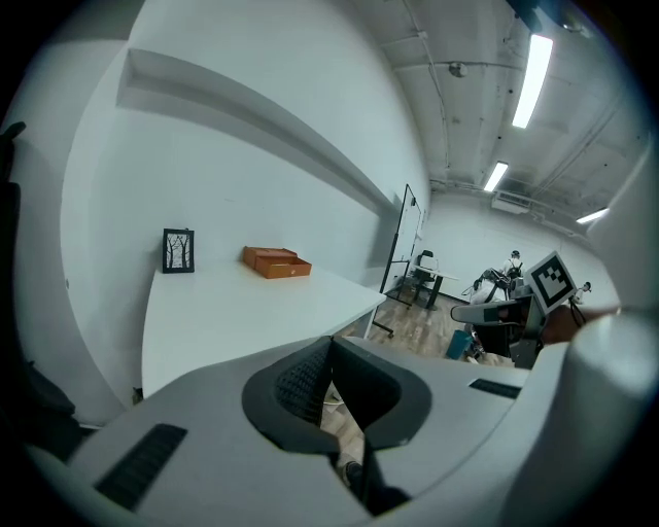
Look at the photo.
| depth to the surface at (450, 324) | 2.57 m |
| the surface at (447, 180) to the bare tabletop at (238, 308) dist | 5.86 m |
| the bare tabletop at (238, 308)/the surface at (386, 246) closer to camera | the bare tabletop at (238, 308) |
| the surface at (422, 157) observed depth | 2.88 m |
